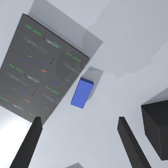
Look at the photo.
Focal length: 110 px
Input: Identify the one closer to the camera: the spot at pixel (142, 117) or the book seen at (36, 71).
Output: The book seen at (36, 71)
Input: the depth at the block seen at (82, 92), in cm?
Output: Approx. 19.3 cm
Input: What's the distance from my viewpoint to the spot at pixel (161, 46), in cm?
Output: Approx. 17.5 cm
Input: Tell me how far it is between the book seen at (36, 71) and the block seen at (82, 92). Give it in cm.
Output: Approx. 8.6 cm
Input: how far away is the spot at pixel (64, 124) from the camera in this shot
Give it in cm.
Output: Approx. 23.8 cm
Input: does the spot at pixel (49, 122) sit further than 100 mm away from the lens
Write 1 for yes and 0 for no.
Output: 1
